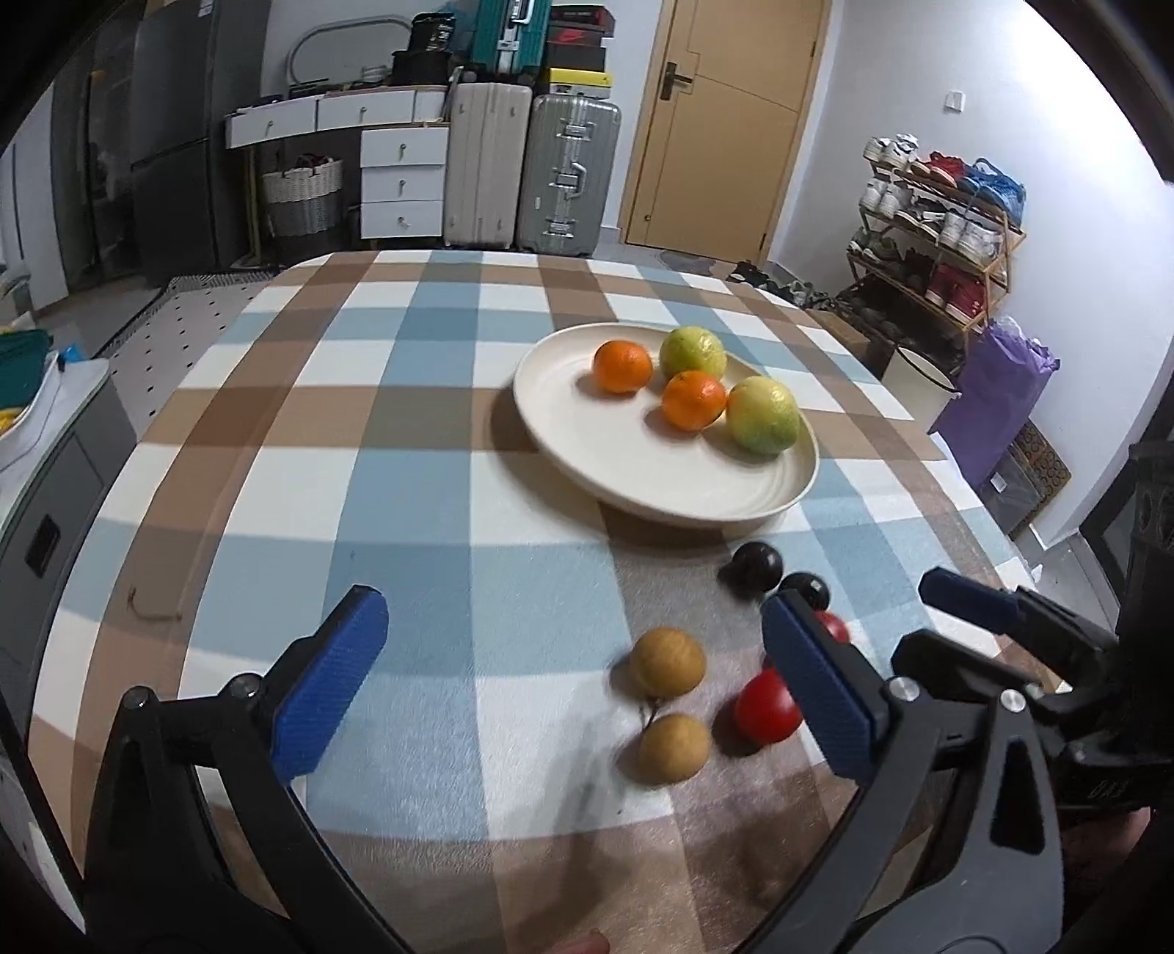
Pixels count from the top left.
### If the robot picked up the cream plate at (658,472) and carried it to the shoe rack at (915,183), would that object end up farther from the camera or closer to it than where it started?
farther

### Is the big orange at (690,402) skinnier than 4 inches? Write 1 for yes and 0 for no.
1

### Moving the shoe rack at (915,183) toward the dark purple fruit at (817,584): up or down, as seen in the picture?
down

### For the shoe rack at (915,183) to end up at the big orange at (690,402), does it shift right or left?
left

### Which way along the image's horizontal axis does the shoe rack at (915,183) need to go to meet the cream plate at (658,472)? Reply with left or right.
left

### To get the shoe rack at (915,183) onto the big orange at (690,402), is the required image direction down or up?
down

